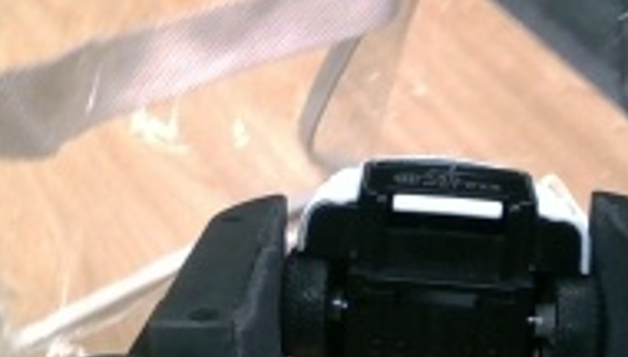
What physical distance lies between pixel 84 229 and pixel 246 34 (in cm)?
15.2

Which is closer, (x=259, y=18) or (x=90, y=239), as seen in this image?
(x=259, y=18)

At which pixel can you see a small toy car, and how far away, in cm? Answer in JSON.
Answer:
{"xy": [431, 348], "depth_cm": 9.2}

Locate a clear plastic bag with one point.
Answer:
[180, 51]

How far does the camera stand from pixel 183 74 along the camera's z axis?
0.25m

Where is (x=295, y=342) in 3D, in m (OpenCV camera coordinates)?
(-0.002, 0.021, 0.093)

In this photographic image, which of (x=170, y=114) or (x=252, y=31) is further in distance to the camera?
(x=170, y=114)

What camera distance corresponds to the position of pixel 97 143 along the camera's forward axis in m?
0.39

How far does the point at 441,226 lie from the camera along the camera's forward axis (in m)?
0.09

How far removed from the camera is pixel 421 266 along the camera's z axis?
0.304 ft

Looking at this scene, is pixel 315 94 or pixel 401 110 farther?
pixel 401 110

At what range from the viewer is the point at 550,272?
0.305ft

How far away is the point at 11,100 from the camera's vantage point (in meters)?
0.18

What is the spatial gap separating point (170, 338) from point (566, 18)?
5.199 feet

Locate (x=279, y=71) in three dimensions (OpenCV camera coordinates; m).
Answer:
(-0.019, -0.063, 0.431)

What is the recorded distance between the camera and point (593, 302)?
8.9 centimetres

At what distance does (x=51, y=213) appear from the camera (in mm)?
358

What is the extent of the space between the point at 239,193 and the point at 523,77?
195 millimetres

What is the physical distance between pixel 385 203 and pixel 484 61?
37.6cm
